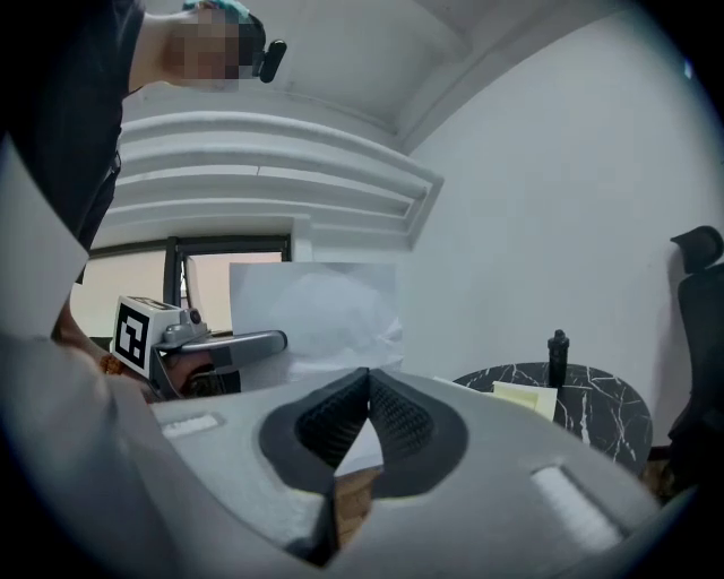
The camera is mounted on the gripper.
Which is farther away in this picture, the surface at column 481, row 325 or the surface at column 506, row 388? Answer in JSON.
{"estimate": "surface at column 481, row 325"}
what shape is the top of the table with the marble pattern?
it's rounded, like a circle or an oval.
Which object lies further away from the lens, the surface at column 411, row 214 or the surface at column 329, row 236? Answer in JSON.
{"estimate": "surface at column 411, row 214"}
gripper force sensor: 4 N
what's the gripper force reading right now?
4 N
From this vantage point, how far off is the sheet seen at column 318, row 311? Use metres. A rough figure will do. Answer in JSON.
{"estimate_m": 0.2}
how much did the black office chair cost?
i can't tell its price from a photo.
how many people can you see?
just one
